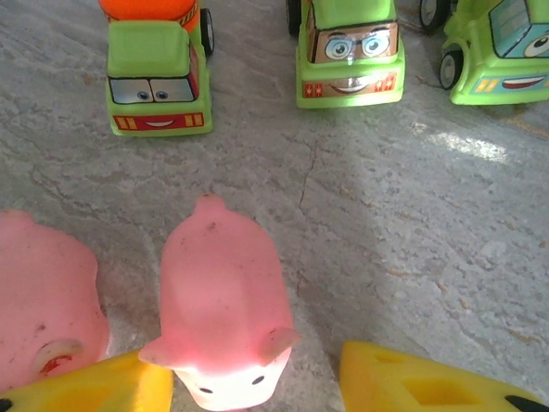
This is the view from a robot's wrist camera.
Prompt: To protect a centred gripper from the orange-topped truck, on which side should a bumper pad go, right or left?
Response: left

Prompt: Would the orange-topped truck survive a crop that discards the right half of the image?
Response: yes

